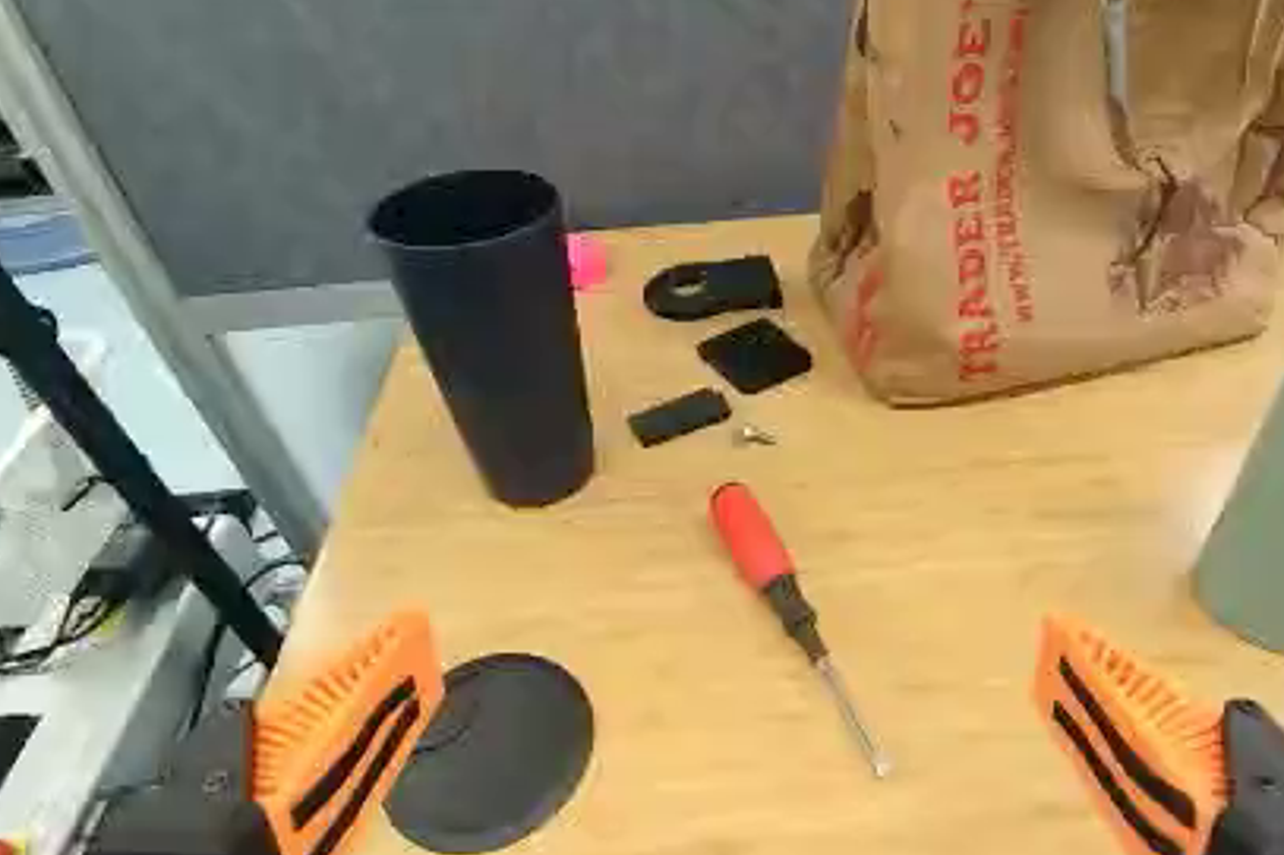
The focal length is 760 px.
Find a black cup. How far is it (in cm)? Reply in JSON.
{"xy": [493, 342], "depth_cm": 36.3}
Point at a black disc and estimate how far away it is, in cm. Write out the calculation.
Position in the image: (493, 758)
Edge pixels: (453, 852), (547, 659)
Apparent size = √((547 − 453)² + (852 − 659)²) = 215 px
Real size ≈ 8.9 cm
Distance = focal length × real size ÷ apparent size = 760 × 8.9 ÷ 215 = 31.5 cm
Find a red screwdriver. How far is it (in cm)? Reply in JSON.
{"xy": [771, 572], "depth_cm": 37.7}
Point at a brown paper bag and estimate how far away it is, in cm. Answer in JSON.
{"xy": [1023, 105], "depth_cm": 42.6}
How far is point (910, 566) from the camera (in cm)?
39.9
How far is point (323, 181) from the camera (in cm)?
68.1
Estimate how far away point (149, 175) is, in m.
0.662
